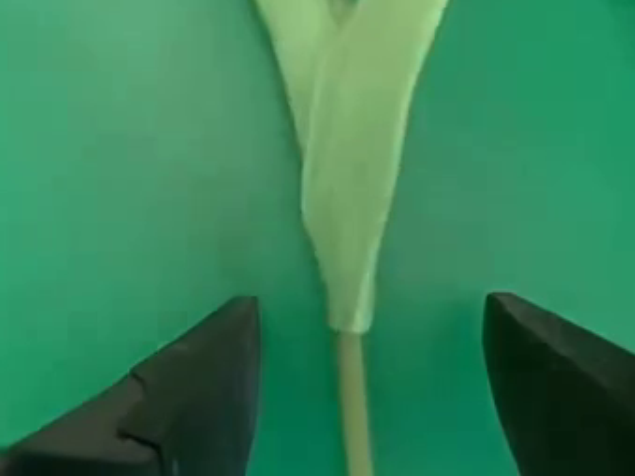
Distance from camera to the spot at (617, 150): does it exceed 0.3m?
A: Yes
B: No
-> B: No
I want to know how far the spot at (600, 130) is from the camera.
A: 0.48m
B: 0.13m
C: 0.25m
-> B: 0.13m
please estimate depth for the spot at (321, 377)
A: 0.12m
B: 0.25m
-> A: 0.12m
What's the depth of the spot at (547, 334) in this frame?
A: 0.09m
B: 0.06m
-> A: 0.09m
